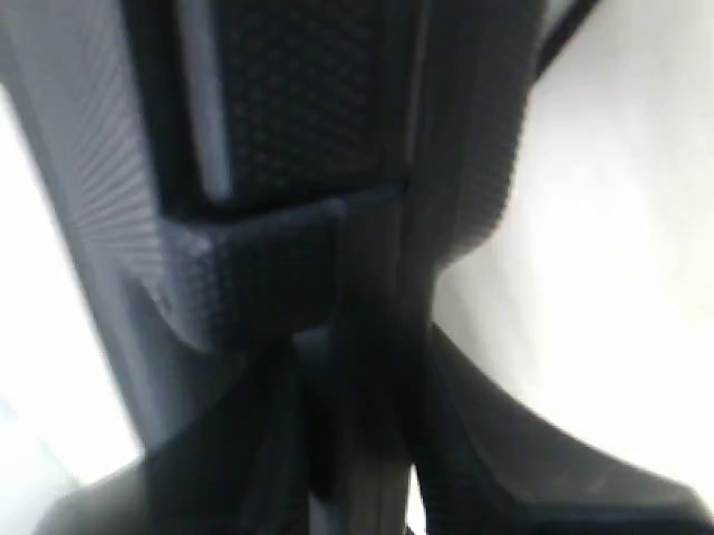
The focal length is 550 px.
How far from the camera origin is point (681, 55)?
172mm

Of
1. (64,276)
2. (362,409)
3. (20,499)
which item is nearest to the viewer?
(362,409)

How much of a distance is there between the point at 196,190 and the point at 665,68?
0.166 meters

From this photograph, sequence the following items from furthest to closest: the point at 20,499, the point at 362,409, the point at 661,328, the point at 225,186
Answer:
the point at 20,499
the point at 661,328
the point at 362,409
the point at 225,186

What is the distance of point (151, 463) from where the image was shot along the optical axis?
67 millimetres

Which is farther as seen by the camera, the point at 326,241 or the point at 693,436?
the point at 693,436

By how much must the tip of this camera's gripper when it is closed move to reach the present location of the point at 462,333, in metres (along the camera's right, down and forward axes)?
(0.050, 0.012, 0.145)

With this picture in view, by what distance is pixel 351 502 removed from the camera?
0.332 ft

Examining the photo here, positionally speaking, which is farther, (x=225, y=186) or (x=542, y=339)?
(x=542, y=339)

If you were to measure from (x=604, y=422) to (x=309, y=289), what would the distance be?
0.231 meters

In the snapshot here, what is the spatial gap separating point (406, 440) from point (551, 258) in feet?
0.482

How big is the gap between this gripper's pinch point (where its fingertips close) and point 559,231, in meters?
0.131

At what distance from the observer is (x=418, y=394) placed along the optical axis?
95 mm

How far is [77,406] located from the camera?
0.469m

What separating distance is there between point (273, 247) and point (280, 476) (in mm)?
31

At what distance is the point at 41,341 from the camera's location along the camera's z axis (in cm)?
43.5

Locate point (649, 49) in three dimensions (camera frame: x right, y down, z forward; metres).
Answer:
(0.092, -0.061, 0.174)

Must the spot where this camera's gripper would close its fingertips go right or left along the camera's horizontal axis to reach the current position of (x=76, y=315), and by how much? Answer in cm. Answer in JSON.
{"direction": "left", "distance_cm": 20.0}

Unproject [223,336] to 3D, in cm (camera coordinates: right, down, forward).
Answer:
(-1.8, 1.3, 7.6)

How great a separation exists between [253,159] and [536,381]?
23.2cm

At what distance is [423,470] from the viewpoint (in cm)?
10.1

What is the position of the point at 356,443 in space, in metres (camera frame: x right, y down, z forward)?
(0.000, 0.034, 0.094)

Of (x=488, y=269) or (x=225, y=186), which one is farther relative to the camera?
(x=488, y=269)

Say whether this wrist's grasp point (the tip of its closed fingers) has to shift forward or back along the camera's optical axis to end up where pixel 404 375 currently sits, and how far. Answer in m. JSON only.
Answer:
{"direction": "back", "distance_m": 0.027}

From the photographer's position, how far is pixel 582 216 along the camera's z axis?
0.210 meters

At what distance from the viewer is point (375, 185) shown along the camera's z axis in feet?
0.245

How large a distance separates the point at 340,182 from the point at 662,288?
0.613ft
